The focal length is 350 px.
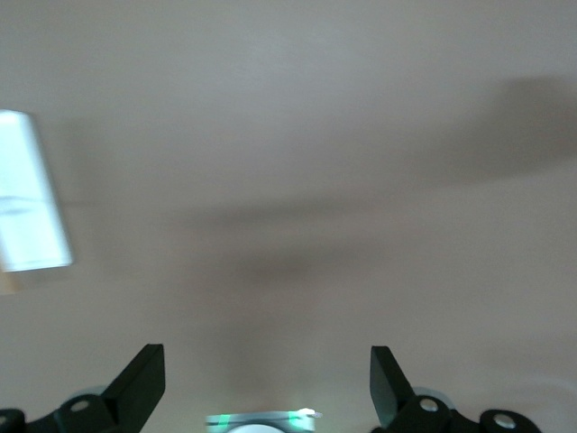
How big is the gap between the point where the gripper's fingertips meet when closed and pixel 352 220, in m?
0.414

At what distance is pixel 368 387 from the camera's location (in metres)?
0.650

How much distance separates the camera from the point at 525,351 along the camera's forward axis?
2.079 feet

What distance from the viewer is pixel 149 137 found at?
1.698 feet

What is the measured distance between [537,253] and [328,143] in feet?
1.310

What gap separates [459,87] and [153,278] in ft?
1.840

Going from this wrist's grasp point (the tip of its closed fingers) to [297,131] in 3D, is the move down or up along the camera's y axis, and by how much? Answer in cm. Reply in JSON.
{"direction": "up", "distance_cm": 19.5}

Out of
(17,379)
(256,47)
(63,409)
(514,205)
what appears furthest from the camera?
(17,379)

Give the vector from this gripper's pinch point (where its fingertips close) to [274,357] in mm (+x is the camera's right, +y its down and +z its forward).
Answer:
(-20, 185, 463)

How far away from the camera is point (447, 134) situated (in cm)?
52.5

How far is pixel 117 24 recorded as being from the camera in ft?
1.560

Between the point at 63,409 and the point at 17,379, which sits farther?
the point at 17,379

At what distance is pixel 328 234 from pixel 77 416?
48.3 centimetres

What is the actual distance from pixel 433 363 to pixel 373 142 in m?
0.420

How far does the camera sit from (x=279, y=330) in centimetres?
61.2

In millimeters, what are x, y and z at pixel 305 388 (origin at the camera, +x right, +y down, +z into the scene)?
(26, 312, 647)

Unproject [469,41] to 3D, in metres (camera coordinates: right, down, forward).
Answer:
(0.252, -0.254, 0.489)

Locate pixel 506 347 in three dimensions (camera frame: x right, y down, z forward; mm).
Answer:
(391, 232, 631)

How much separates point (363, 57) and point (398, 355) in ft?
1.657

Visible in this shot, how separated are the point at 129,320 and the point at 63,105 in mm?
357

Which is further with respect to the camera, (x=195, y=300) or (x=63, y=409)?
(x=195, y=300)

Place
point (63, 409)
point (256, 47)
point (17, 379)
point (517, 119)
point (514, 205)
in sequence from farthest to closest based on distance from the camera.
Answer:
point (17, 379) > point (514, 205) > point (517, 119) > point (256, 47) > point (63, 409)

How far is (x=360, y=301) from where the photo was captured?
599 millimetres

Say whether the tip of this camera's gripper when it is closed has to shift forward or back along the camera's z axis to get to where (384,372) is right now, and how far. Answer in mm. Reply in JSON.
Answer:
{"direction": "back", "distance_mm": 38}

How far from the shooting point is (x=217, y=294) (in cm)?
59.0

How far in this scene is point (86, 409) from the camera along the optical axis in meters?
0.101

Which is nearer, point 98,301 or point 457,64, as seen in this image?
point 457,64
